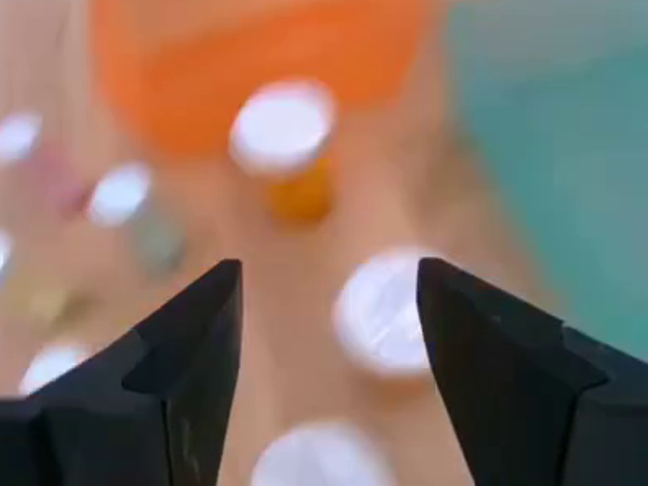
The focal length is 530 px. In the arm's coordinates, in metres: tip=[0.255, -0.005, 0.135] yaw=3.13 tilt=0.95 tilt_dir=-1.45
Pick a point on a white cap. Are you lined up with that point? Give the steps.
White cap: at (382, 308)
Where the gripper would land if lowered straight down: (377, 412)
Error right in the picture: about 0.007 m
Error up in the picture: about 0.024 m
Picture right, in the arm's axes = (cos(yaw), sin(yaw)) = (cos(3.13), sin(3.13)) = (-1.000, 0.012)
Picture up, in the arm's axes = (-sin(yaw), cos(yaw)) = (-0.012, -1.000)
Move = error right * picture right + error up * picture up = 0.007 * (-1.000, 0.012) + 0.024 * (-0.012, -1.000) = (-0.007, -0.024) m
Goal = tip + move = (0.255, -0.005) + (-0.007, -0.024) = (0.248, -0.029) m
Length of the move = sqrt((-0.007)^2 + (-0.024)^2) = 0.025 m
Lined up (within 0.02 m)? 0.025 >= 0.02, so no
